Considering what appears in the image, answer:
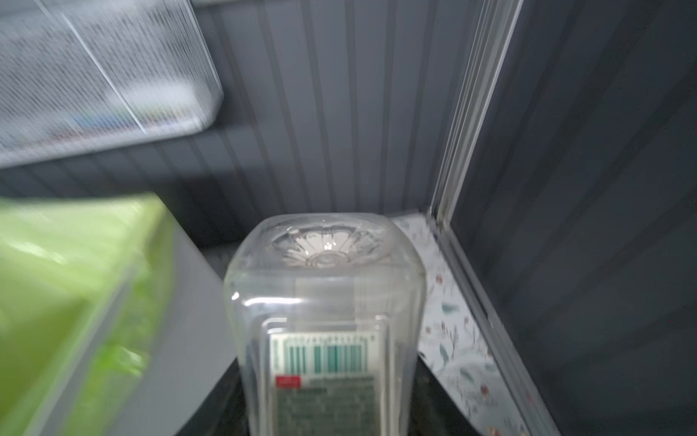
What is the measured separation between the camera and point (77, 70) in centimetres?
26.2

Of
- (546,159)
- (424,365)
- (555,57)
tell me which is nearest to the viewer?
(424,365)

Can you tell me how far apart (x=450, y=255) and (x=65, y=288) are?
0.66 m

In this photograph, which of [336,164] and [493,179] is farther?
[336,164]

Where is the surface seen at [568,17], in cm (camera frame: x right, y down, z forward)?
(23.1, -19.9, 28.1)

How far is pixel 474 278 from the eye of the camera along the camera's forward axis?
561 mm

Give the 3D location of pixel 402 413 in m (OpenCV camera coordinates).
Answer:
(0.014, 0.048, 0.068)

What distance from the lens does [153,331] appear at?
0.651ft

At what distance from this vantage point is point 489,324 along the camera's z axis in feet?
1.63

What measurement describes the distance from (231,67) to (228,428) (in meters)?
0.40

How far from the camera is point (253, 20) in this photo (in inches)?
12.35

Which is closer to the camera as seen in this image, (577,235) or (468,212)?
(577,235)

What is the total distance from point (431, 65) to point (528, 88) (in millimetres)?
135

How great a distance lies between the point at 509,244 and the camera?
1.439 ft

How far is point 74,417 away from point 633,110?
1.576 ft

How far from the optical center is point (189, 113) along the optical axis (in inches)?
10.48

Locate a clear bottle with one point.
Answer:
[326, 304]

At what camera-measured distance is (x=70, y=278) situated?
0.32 meters
